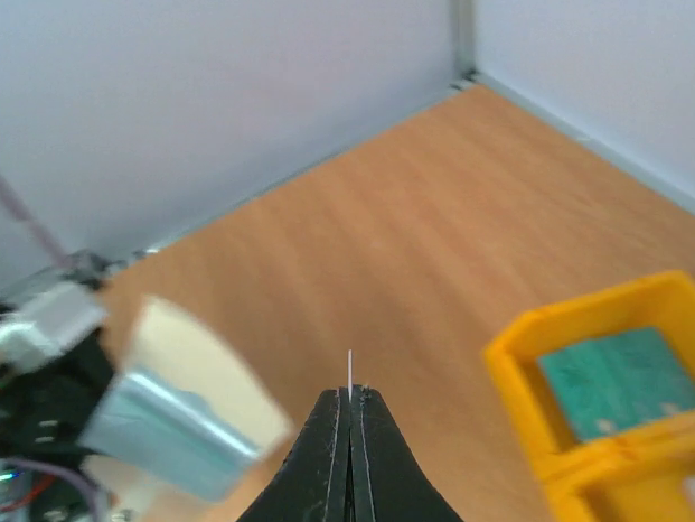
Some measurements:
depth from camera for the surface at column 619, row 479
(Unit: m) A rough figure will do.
Somewhere near 0.34 meters.
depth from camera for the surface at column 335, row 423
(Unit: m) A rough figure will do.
Somewhere near 0.08 meters.
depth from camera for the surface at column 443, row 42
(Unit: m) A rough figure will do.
Somewhere near 0.75 meters.
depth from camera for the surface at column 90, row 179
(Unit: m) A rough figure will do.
Somewhere near 0.65 meters.
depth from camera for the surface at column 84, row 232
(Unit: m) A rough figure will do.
Somewhere near 0.70 meters.
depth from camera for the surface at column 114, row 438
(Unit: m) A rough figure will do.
Somewhere near 0.28 meters.
